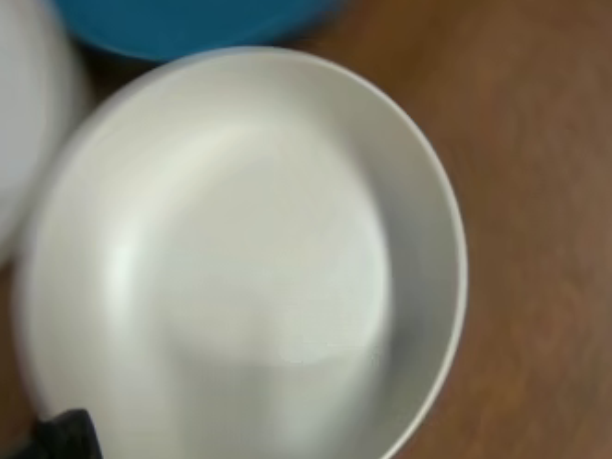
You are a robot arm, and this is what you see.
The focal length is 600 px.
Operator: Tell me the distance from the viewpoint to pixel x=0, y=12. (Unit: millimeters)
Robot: About 363 millimeters
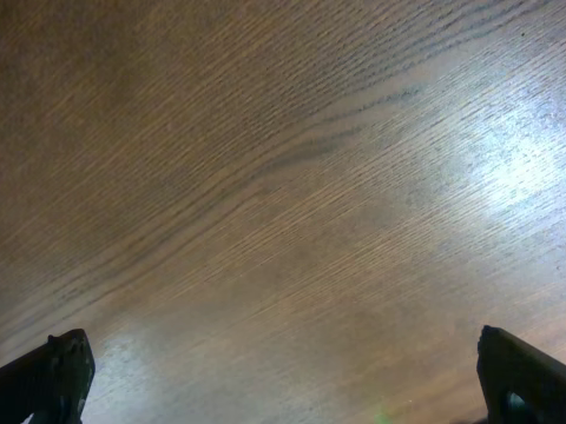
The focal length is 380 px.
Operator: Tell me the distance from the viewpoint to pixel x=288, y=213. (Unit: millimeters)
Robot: About 232 millimeters
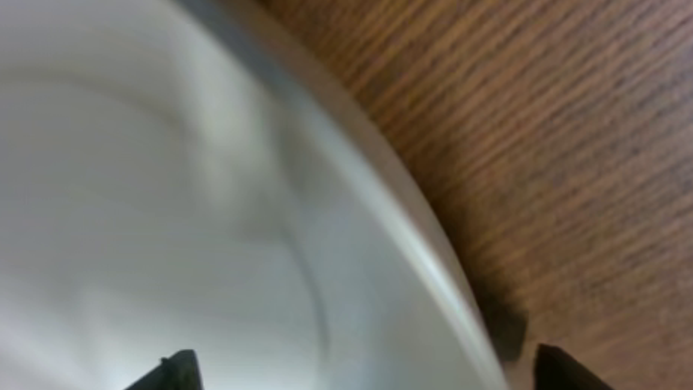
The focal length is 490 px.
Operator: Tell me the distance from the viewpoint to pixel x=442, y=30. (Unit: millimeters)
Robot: About 80 millimeters
